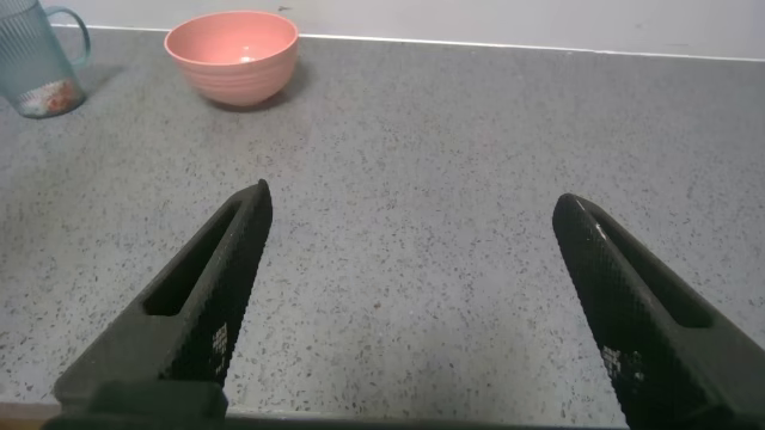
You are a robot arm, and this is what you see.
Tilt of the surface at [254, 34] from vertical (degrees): 28
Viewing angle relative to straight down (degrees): 43
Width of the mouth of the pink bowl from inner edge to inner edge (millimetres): 135
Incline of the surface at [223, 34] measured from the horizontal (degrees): 68
